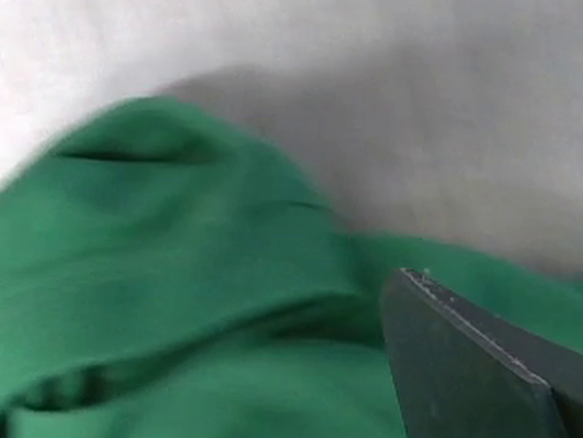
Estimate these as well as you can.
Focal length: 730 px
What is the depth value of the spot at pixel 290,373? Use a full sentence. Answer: The camera sees the spot at pixel 290,373 at a depth of 19.0 cm.
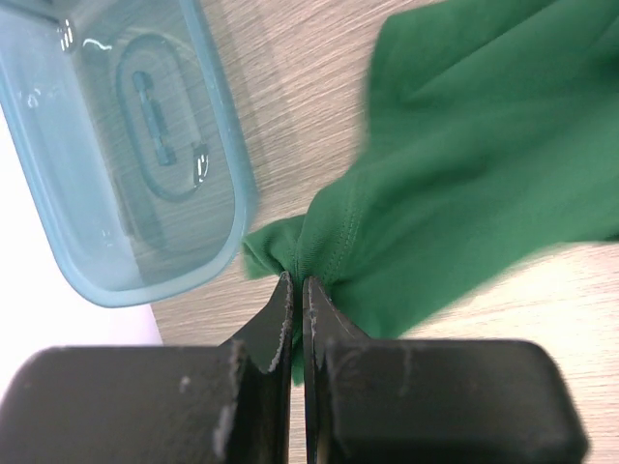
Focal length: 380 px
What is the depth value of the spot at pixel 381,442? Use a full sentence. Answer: The camera sees the spot at pixel 381,442 at a depth of 2.9 cm.
